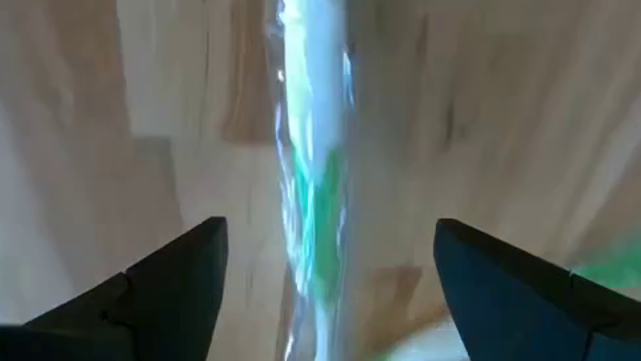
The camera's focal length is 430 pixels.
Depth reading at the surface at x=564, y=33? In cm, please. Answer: 9.8
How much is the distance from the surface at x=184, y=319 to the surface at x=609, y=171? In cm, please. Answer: 11.4
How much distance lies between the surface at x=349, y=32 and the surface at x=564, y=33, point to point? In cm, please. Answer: 4.8
